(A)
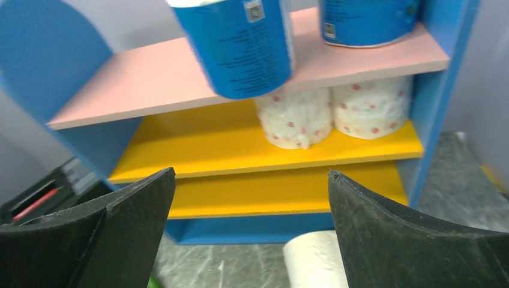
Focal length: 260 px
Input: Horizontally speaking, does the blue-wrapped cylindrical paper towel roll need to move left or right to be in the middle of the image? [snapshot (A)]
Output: Left
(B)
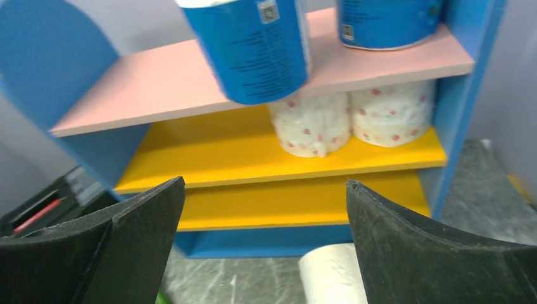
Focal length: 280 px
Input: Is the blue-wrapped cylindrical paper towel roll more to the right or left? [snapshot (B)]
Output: Right
